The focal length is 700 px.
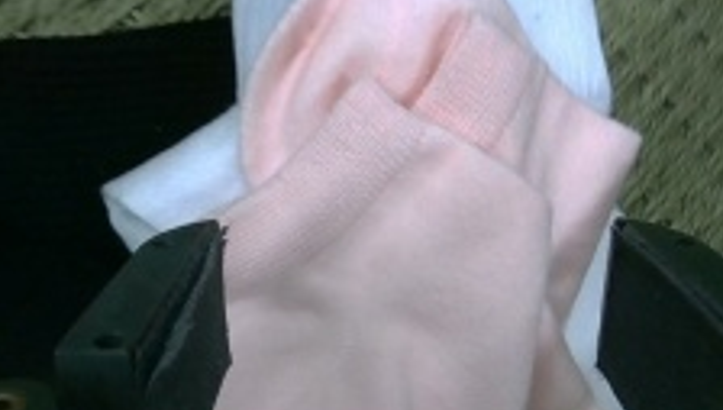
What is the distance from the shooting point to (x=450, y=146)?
14.6cm

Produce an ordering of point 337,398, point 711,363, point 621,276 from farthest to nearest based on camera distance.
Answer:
point 337,398
point 621,276
point 711,363

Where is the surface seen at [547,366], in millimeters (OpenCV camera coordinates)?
(40, 35, 151)

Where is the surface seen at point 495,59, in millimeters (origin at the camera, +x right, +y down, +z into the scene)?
(28, -30, 149)

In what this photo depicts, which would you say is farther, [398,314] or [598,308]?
[598,308]

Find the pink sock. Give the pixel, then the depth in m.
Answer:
(392, 337), 0.143 m

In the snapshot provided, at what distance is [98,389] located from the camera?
0.07 metres

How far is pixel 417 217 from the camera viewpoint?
14.4 cm

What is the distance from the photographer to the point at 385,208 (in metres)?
0.14

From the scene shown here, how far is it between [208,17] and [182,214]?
66mm

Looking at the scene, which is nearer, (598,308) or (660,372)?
(660,372)

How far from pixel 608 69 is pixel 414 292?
107 mm

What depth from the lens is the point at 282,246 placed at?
14.3 cm

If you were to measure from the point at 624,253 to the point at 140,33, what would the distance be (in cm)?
14.3

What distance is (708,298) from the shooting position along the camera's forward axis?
3.07 inches

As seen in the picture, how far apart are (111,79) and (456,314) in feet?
0.35

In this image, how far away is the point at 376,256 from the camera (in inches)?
5.66

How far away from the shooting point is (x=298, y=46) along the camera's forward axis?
0.495 ft
